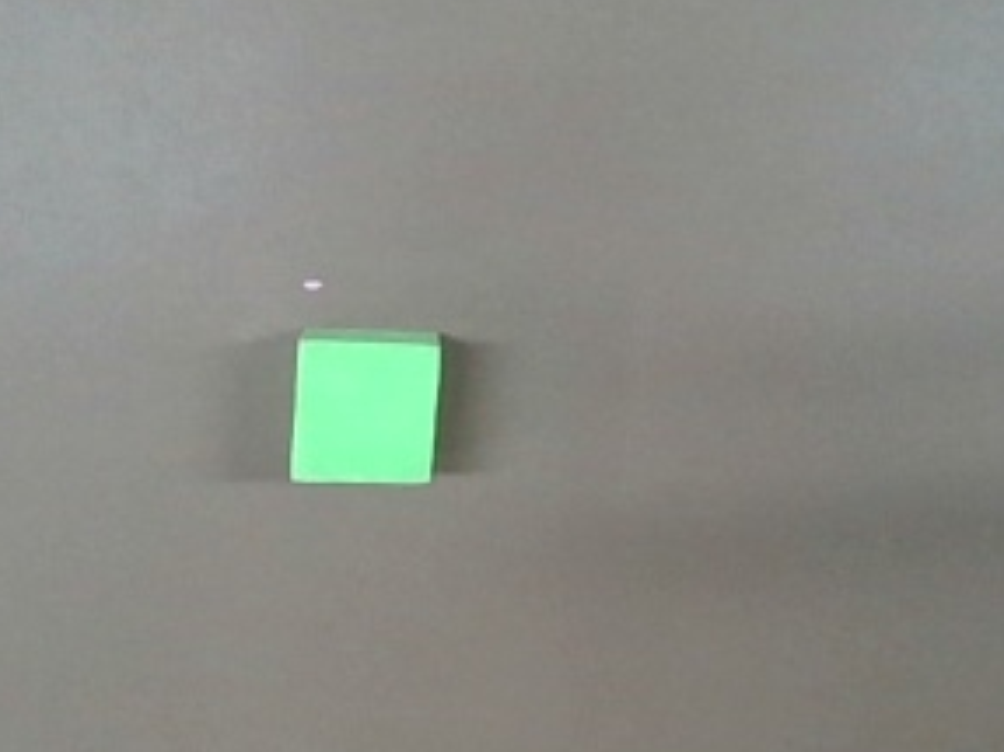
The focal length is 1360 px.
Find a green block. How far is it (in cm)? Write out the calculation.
Pixel: (365, 424)
Edge pixels: (363, 479), (368, 333)
Size in pixels = √((368 - 363)² + (479 - 333)²) = 146 px
Physical size ≈ 6.2 cm
Depth = focal length · physical size / size in pixels = 1360 · 6.2 / 146 = 57.8 cm
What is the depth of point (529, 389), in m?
0.629
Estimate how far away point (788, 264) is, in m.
0.625
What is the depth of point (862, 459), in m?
0.636
